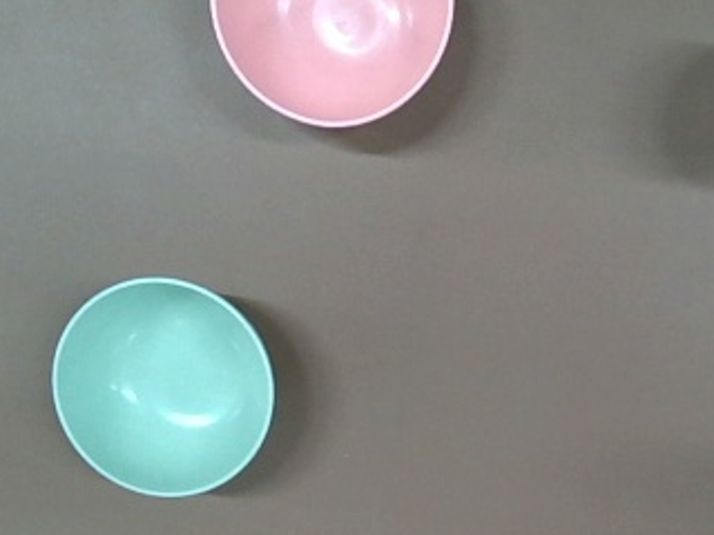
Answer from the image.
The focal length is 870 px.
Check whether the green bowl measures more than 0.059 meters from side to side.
Yes
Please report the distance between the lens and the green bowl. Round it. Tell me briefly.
In camera coordinates, the green bowl has a depth of 0.57 meters.
